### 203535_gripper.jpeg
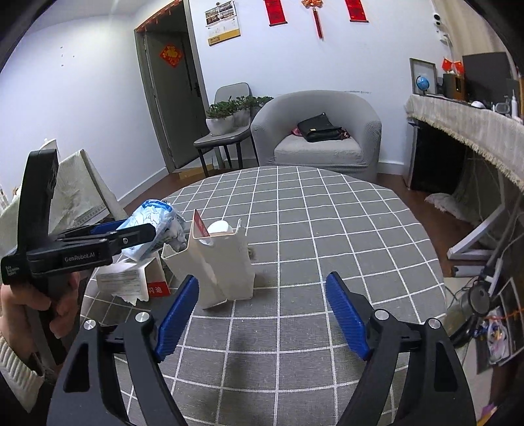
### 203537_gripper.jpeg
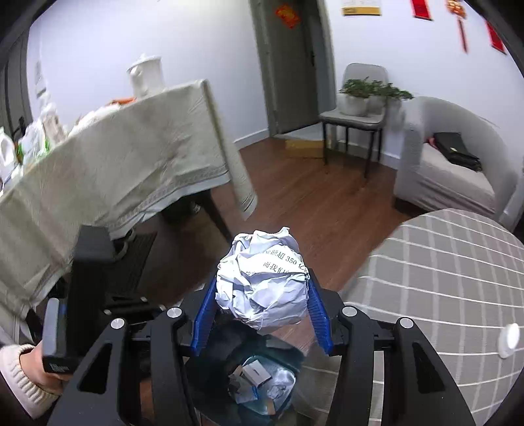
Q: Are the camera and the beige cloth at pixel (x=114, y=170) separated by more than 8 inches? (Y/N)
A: Y
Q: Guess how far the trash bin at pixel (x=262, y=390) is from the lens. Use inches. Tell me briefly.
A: I'd estimate 17.5 inches.
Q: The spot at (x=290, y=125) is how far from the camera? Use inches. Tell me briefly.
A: Depth: 90.6 inches.
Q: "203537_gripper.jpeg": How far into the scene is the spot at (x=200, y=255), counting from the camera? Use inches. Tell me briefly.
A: 37.1 inches or so.
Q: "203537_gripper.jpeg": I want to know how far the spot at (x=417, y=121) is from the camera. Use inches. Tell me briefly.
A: Around 24.3 inches.
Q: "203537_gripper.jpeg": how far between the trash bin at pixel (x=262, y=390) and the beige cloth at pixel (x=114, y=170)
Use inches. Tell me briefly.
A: roughly 27.9 inches
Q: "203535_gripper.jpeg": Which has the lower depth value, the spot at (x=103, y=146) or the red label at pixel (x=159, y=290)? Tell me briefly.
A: The red label at pixel (x=159, y=290) sits closer.
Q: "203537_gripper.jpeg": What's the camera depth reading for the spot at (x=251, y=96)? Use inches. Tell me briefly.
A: The depth is 72.9 inches.
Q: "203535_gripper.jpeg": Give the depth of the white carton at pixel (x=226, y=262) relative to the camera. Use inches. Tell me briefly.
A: Close to 5.9 inches.
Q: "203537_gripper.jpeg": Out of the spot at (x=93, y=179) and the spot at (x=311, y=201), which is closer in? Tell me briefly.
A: Going with the spot at (x=93, y=179).
